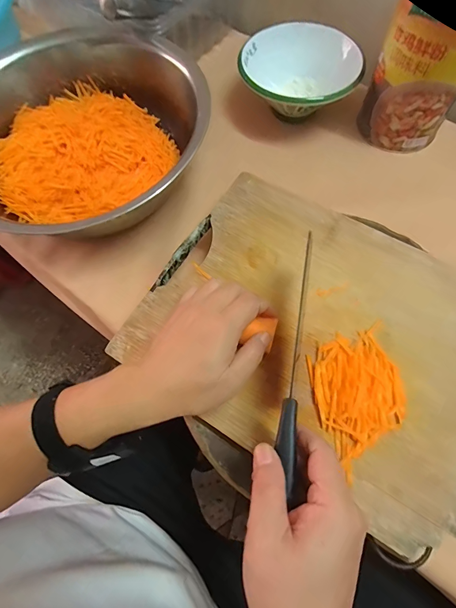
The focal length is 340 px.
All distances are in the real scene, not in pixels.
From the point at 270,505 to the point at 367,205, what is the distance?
1.498 ft

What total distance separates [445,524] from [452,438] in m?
0.074

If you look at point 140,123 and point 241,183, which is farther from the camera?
point 140,123

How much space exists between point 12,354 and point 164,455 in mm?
941

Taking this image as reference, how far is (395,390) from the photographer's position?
34.0 centimetres

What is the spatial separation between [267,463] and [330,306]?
0.662 feet

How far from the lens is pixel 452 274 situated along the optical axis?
1.274 ft

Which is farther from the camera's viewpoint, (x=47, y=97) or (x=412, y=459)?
(x=47, y=97)

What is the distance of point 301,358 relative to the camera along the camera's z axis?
0.363 metres

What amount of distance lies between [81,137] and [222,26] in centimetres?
40.4

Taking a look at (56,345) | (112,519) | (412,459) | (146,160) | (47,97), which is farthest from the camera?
(56,345)

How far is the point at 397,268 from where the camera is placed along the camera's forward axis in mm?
389

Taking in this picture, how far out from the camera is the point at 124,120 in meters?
0.542

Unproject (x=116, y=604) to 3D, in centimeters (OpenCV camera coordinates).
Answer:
(-9.7, 26.2, 29.6)

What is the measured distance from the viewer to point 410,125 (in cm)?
50.0

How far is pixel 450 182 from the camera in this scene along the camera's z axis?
1.757 feet

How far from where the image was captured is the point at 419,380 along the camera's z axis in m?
0.338

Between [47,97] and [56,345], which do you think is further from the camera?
[56,345]

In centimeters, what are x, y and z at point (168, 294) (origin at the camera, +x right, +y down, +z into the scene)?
(-7.1, -1.1, 40.0)

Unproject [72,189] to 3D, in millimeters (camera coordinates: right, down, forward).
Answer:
(-227, -167, 496)

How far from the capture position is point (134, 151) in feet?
1.684

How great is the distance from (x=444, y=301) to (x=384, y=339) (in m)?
0.078

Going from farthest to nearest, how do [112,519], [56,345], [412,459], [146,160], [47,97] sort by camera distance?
[56,345] > [47,97] > [146,160] > [112,519] > [412,459]
